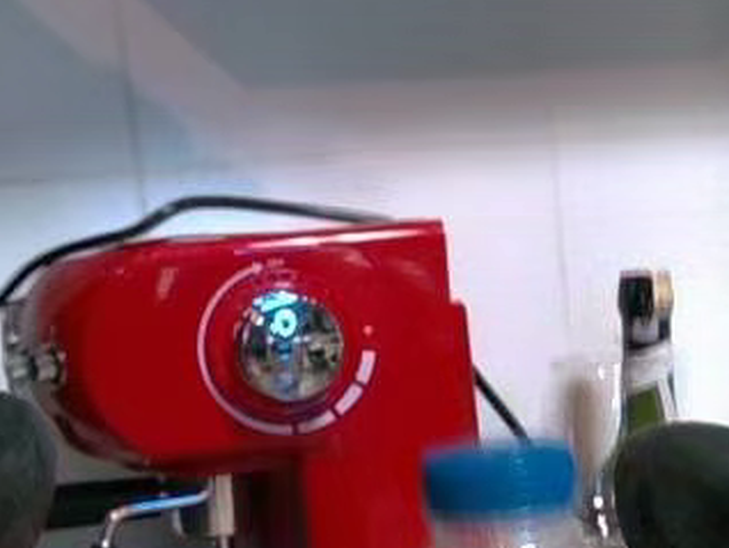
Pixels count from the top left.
(1) how long is the bottle cap
Solution: It's about 29 millimeters long.
(2) how wide is the bottle cap, more than 30 millimeters?
Solution: No
(3) Give me the range from the camera to the bottle cap.
Solution: Depth: 177 millimeters.
